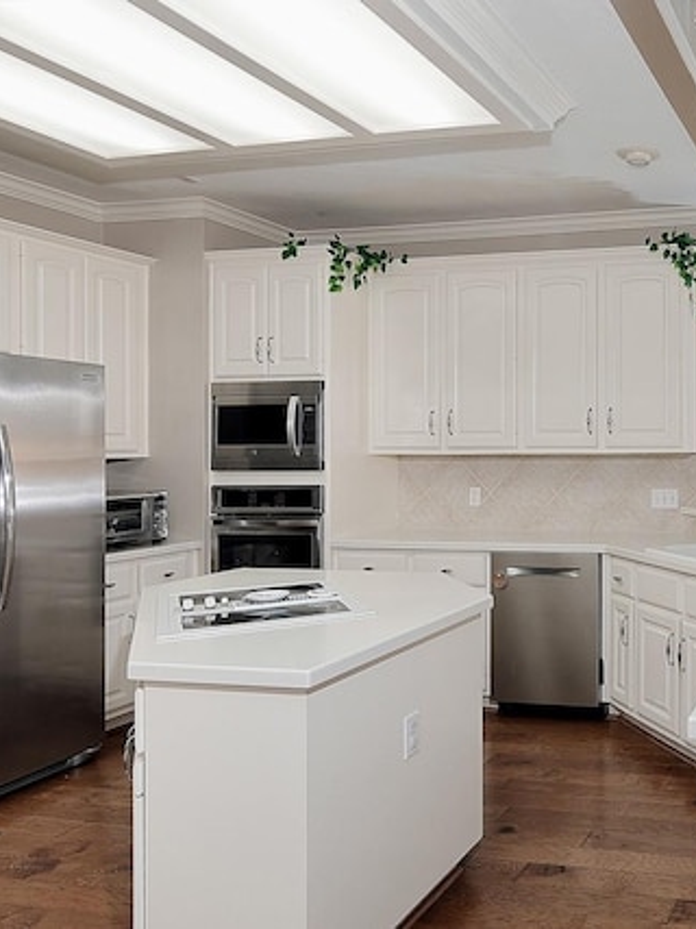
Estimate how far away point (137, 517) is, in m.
6.000
